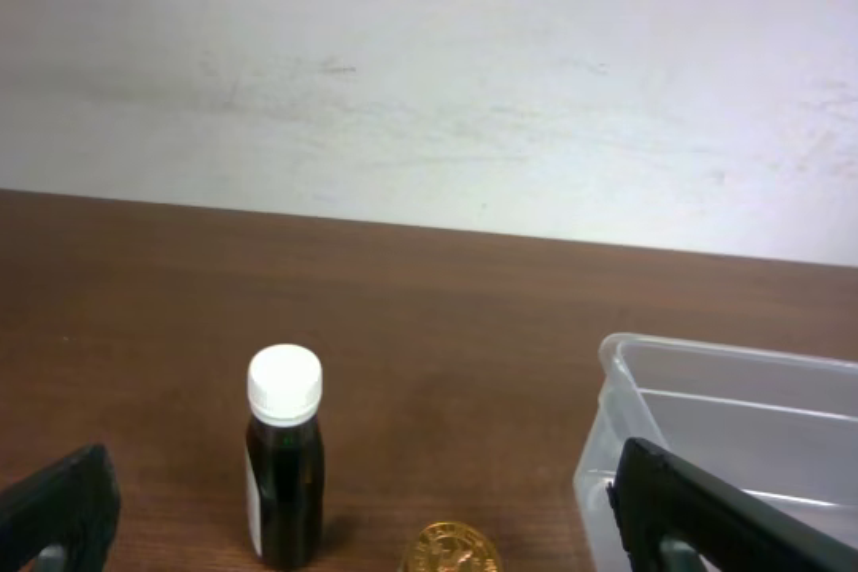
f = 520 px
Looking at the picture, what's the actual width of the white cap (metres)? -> 0.028
